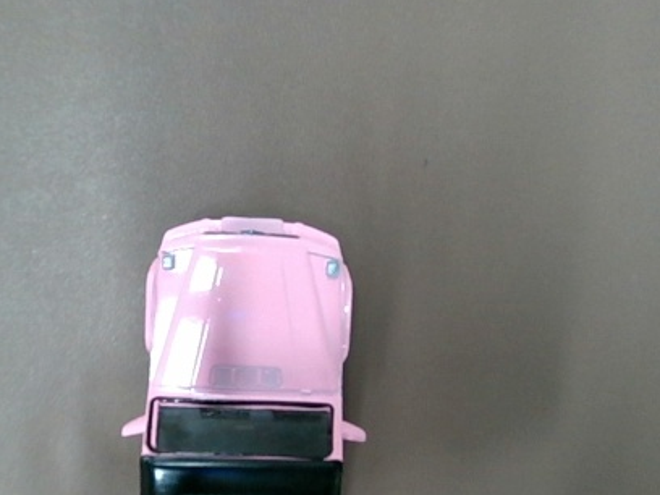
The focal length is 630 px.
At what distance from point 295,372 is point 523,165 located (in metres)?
0.102

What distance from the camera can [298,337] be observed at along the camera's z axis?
14.2cm

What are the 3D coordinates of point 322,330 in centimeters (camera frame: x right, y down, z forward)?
(-0.2, 1.9, 14.4)

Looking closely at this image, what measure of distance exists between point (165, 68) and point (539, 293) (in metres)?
0.130

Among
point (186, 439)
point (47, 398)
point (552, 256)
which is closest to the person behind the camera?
point (186, 439)

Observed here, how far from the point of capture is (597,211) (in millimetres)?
201

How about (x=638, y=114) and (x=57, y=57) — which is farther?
(x=638, y=114)

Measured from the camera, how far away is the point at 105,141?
17.7 centimetres

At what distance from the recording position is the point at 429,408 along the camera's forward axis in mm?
192

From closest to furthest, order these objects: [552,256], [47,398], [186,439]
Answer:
[186,439] < [47,398] < [552,256]

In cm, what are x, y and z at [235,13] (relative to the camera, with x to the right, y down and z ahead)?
(-2.7, -6.7, 18.3)

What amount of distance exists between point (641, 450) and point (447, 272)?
0.285 feet

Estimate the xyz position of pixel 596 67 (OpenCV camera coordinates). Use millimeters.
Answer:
(80, -54, 201)

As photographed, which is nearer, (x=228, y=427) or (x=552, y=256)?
(x=228, y=427)

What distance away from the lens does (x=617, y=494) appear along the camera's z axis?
20.3 cm

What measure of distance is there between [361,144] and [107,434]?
113 mm

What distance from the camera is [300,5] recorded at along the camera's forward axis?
186mm

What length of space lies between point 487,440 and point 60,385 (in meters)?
0.131

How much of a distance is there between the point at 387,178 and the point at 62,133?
95 mm

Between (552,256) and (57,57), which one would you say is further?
(552,256)

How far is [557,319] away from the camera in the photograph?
0.653 ft

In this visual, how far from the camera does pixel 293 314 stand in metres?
0.142

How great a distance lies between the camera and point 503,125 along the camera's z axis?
196 millimetres
